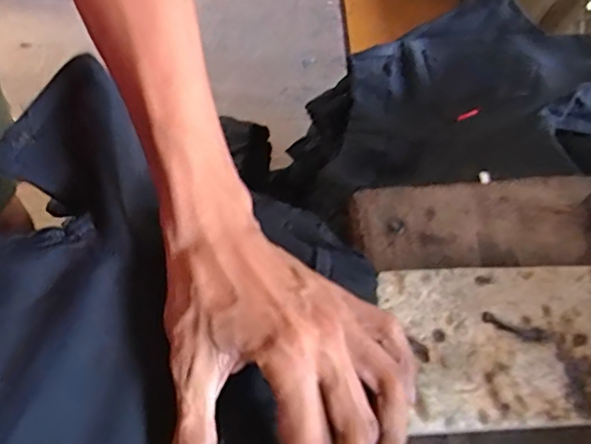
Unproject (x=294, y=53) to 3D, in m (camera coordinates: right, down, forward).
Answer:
(-0.006, -0.499, 1.561)

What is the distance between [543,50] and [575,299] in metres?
0.508

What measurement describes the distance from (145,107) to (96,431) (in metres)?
0.172

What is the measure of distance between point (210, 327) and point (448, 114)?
0.519 metres

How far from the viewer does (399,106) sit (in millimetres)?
712

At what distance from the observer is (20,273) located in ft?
0.975

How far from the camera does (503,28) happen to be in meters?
0.778

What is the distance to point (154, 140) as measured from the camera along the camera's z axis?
291 mm

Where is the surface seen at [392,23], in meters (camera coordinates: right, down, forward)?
(0.300, -0.621, 1.655)

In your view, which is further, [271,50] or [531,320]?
[271,50]

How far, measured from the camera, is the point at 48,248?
0.997ft

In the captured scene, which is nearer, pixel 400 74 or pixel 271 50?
pixel 400 74

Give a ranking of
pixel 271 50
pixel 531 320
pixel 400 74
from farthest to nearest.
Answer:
pixel 271 50 → pixel 400 74 → pixel 531 320

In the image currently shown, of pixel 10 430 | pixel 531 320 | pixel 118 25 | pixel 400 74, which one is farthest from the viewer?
pixel 400 74

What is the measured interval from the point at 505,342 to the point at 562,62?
1.744 ft

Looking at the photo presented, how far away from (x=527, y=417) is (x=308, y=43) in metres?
1.434

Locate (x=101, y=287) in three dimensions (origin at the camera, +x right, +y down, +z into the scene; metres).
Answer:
(-0.109, 0.036, 0.298)

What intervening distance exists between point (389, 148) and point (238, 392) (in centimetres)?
40.4

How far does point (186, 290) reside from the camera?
273 mm

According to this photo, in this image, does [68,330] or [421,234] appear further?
[421,234]

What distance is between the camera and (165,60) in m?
0.288

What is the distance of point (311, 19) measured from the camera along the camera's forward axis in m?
1.636

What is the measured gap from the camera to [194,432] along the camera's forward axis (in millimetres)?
261
